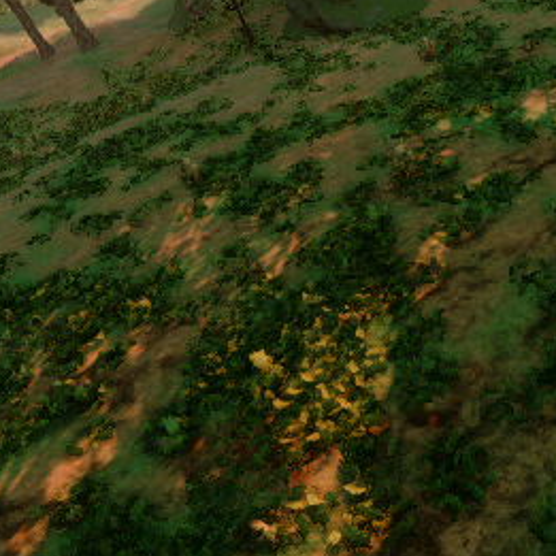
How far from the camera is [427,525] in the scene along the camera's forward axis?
776 cm

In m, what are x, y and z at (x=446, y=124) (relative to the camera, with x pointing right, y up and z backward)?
(4.11, 3.73, -15.84)

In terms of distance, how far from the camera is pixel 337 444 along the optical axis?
9262 mm

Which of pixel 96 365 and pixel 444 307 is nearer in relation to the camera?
pixel 444 307

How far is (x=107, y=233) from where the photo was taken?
18055 mm

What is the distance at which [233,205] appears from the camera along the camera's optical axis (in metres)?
16.6

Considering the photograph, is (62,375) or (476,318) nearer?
(476,318)

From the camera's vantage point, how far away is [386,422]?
917 cm

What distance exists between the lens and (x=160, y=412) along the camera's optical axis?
11.4 m

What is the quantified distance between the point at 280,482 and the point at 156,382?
3.59 metres

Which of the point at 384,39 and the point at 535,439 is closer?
the point at 535,439

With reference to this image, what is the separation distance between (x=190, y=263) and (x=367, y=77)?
9.42 m

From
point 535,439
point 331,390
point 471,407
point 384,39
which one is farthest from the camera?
point 384,39

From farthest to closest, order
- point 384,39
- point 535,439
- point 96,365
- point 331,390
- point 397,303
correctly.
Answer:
point 384,39, point 96,365, point 397,303, point 331,390, point 535,439

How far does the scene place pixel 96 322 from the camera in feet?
47.6

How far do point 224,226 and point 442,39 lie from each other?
10.9 m

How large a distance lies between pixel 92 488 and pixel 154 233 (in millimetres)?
7501

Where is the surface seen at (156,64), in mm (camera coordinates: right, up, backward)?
(-5828, 10814, -35058)

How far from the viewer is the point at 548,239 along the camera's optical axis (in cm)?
1073

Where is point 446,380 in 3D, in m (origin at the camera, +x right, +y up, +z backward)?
(2.33, -1.37, -9.29)

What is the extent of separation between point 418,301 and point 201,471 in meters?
3.94

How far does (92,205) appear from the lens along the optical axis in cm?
2010

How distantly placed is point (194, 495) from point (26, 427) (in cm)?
417
